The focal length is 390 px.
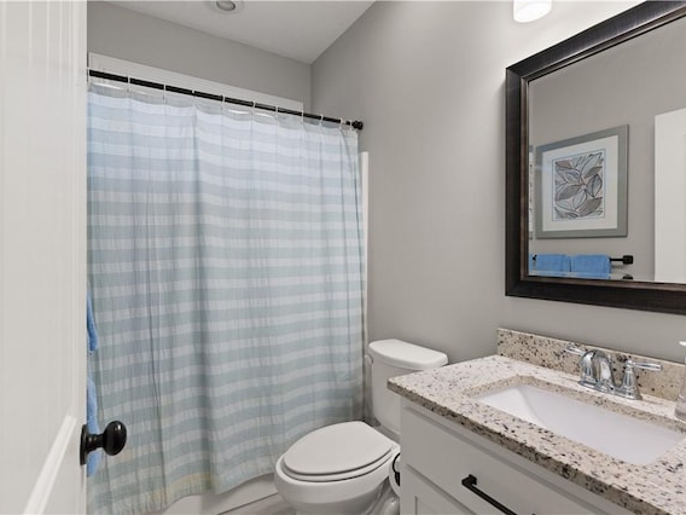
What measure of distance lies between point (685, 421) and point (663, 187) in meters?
0.59

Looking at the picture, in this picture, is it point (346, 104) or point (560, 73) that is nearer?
point (560, 73)

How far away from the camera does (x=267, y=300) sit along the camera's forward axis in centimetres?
188

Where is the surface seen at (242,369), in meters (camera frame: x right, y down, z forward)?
(-0.47, 0.52, 1.81)

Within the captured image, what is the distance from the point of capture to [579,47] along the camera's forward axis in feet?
3.86

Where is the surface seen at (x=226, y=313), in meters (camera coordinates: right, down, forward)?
(-0.53, 0.26, 1.77)

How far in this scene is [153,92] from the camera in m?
1.95

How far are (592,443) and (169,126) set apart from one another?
1.88 m

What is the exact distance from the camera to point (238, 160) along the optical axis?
5.97 ft

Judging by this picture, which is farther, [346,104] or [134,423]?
[346,104]

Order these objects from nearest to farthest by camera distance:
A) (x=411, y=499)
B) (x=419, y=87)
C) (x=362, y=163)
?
(x=411, y=499) < (x=419, y=87) < (x=362, y=163)

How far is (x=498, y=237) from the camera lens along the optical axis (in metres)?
1.45

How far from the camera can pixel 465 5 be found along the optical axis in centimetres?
157

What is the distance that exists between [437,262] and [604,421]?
86cm

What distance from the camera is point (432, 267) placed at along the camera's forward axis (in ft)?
5.70

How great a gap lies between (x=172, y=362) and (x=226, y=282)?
0.40m

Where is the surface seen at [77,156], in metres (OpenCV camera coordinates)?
(-0.44, -0.17, 0.66)

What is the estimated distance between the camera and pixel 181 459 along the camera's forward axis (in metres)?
1.70

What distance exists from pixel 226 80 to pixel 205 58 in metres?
0.16

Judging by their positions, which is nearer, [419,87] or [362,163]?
[419,87]

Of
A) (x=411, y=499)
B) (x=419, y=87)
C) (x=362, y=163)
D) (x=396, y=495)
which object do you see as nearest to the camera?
(x=411, y=499)

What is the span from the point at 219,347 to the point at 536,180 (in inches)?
57.7

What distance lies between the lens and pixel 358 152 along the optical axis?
2201 millimetres
